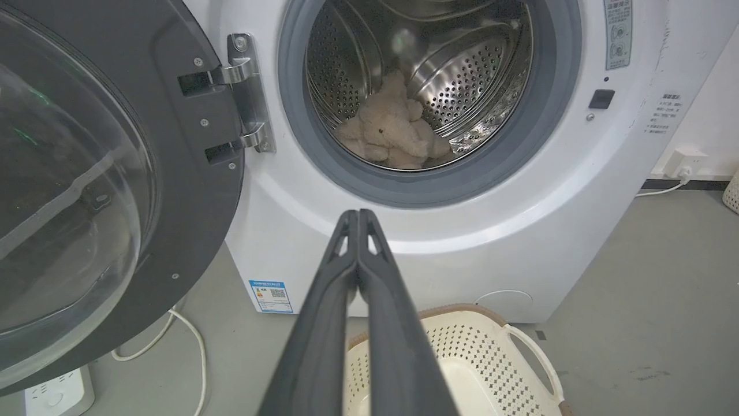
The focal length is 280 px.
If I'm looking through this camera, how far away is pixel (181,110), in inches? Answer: Approximately 10.5 in.
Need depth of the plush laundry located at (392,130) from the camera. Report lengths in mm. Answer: Approximately 561 mm.
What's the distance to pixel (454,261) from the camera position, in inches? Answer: Approximately 18.2 in.
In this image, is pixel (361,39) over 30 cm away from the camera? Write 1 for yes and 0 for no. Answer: 1
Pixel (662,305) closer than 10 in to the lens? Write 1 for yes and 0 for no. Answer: 0
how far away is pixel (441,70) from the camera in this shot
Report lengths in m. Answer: Approximately 0.660 m.
